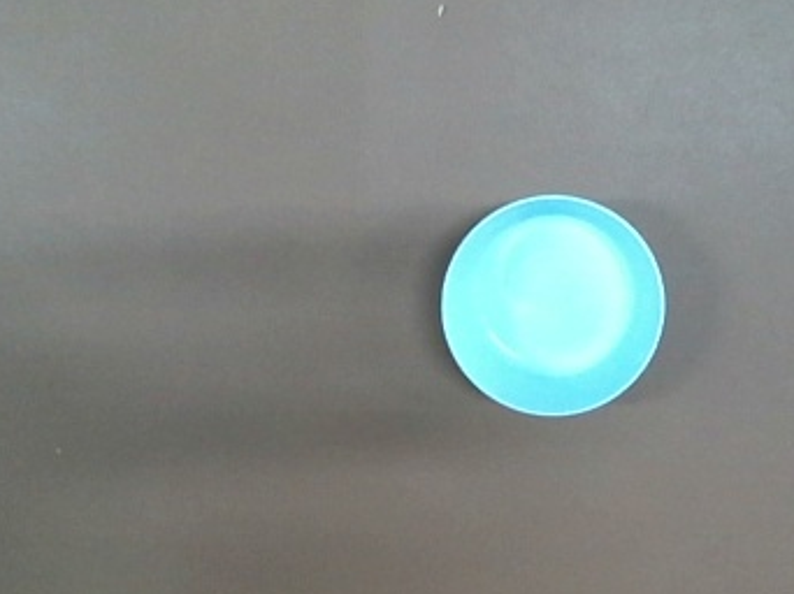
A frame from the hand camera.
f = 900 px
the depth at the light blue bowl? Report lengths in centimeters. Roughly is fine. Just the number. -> 51
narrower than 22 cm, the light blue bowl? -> yes
